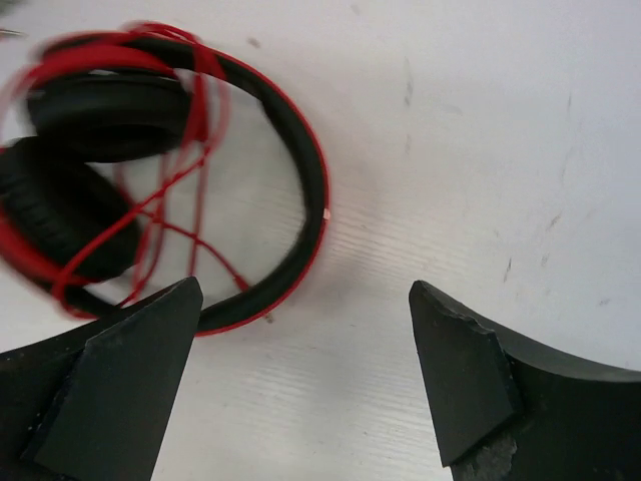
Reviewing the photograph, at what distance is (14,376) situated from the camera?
0.061m

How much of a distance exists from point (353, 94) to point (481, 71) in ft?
0.284

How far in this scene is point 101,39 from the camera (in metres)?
0.202

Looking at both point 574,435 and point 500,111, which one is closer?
point 574,435

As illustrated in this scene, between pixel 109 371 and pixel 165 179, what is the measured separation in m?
0.203

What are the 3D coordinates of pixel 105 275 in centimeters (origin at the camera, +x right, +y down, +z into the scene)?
(-11.7, 1.6, 21.2)

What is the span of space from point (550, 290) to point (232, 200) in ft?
0.704

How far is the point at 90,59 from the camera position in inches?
7.55

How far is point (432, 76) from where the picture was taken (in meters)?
0.261

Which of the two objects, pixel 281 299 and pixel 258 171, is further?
pixel 258 171

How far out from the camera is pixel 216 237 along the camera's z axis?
10.35 inches

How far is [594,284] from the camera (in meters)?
0.248

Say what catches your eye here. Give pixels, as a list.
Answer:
- thin red cable (161, 200)

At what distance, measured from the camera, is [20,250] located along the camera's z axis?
7.29 inches

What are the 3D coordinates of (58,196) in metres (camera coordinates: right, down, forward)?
(-0.131, -0.025, 0.194)

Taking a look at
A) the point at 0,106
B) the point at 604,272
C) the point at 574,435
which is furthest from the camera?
the point at 0,106

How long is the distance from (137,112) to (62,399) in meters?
0.170

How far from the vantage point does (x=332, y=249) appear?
0.258 m
